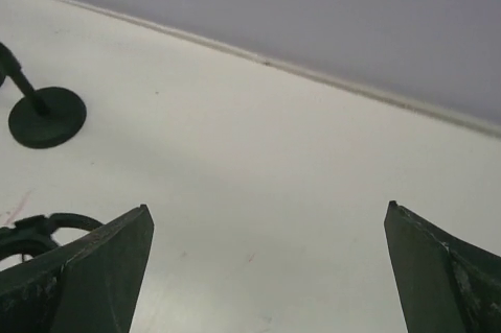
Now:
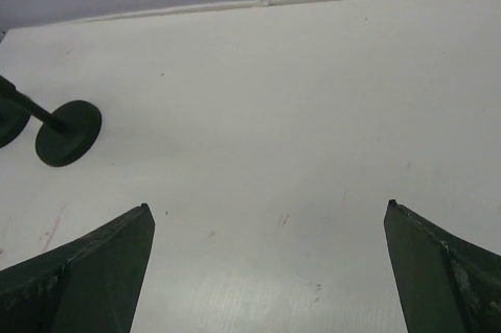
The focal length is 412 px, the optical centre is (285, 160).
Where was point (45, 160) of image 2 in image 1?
[17, 137]
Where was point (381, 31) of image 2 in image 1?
[354, 123]
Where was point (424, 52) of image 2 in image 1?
[382, 152]
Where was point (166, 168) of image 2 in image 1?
[148, 183]
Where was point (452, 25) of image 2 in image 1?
[406, 137]
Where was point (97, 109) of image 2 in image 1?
[83, 103]
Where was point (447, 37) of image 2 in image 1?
[401, 145]
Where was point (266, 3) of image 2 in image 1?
[264, 61]
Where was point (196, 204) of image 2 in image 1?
[172, 224]
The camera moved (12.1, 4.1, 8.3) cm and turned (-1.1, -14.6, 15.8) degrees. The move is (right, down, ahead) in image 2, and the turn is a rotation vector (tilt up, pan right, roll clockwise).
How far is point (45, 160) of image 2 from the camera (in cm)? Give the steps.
In image 1: (17, 137)
Lens distortion: small
With the camera's turn undone = (17, 137) rotated by (1.1, 14.6, -15.8) degrees = (149, 184)
Disparity in x = 149 − 45 = 104 px
Pixels from centre = 149 − 285 = -136 px
Depth = (focal length × move right − pixels from centre × move ahead) ÷ disparity = (412 × 12.1 − (-136) × 8.3) ÷ 104 = (4985.2 − (-1128.8)) ÷ 104 = 6114 ÷ 104 = 58.8 cm
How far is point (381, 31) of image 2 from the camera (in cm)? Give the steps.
In image 1: (354, 123)
Lens distortion: small
With the camera's turn undone = (354, 123) rotated by (1.1, 14.6, -15.8) degrees = (453, 78)
Disparity in x = 453 − 381 = 72 px
Pixels from centre = 453 − 285 = 168 px
Depth = (focal length × move right − pixels from centre × move ahead) ÷ disparity = (412 × 12.1 − 168 × 8.3) ÷ 72 = (4985.2 − 1394.4) ÷ 72 = 3590.8 ÷ 72 = 49.9 cm
